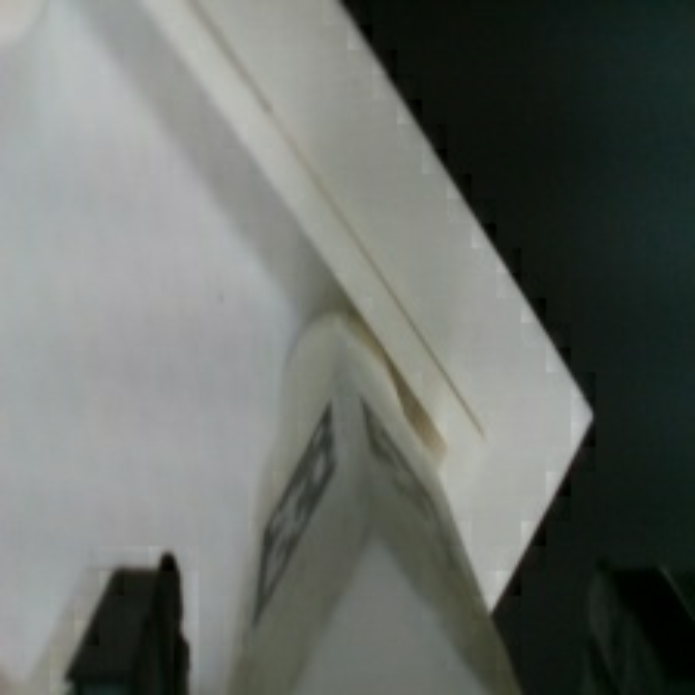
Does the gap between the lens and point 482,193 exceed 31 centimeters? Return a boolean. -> false
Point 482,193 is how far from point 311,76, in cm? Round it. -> 6 centimeters
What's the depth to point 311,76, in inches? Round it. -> 4 inches
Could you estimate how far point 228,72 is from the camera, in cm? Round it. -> 11 centimeters
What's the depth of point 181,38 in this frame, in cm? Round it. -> 11 centimeters
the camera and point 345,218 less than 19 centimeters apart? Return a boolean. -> true
